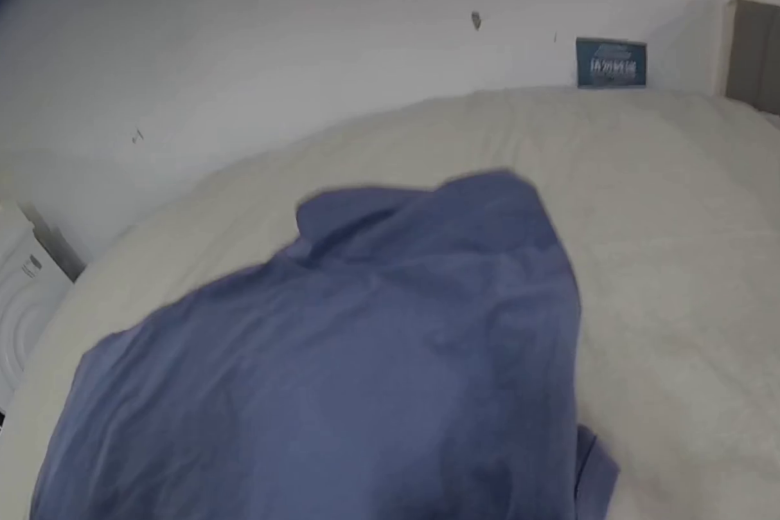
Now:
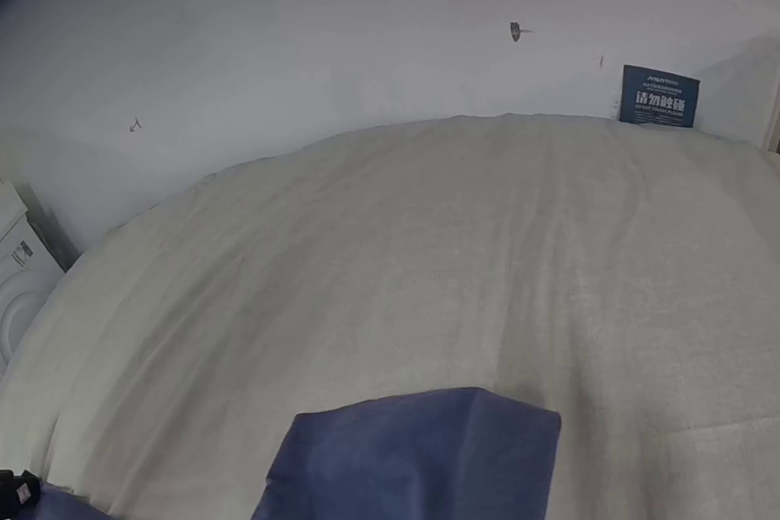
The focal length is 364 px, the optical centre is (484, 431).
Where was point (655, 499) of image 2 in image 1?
[604, 276]
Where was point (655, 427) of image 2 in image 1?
[599, 239]
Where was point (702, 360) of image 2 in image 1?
[635, 205]
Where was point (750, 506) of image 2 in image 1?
[690, 282]
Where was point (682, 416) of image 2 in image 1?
[621, 233]
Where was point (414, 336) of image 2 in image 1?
hidden
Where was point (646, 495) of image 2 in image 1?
[597, 274]
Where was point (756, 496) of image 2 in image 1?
[695, 277]
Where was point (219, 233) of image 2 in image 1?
[236, 201]
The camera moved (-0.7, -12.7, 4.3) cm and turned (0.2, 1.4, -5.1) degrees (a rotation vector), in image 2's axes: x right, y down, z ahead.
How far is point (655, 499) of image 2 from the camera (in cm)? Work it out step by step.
Same point in image 1: (604, 276)
Lens distortion: too large to triangulate
Depth ≈ 17.3 cm
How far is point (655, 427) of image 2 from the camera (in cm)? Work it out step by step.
Same point in image 1: (599, 239)
Lens distortion: too large to triangulate
Depth ≈ 19.0 cm
